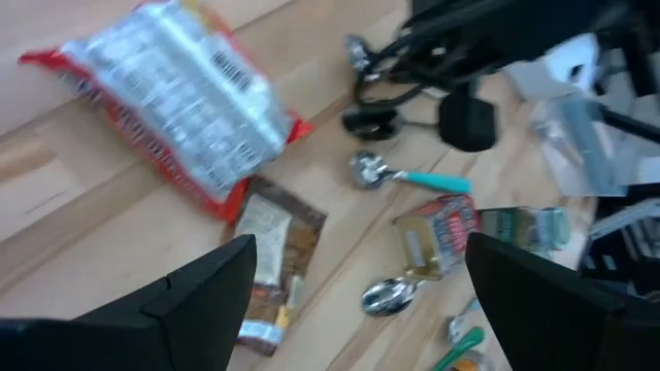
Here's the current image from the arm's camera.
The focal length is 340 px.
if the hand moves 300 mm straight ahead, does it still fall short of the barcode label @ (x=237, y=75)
No
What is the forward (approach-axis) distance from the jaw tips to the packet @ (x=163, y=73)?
106 mm
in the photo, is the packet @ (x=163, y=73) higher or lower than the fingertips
Higher
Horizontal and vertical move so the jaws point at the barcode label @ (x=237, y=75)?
77 mm left, 50 mm up
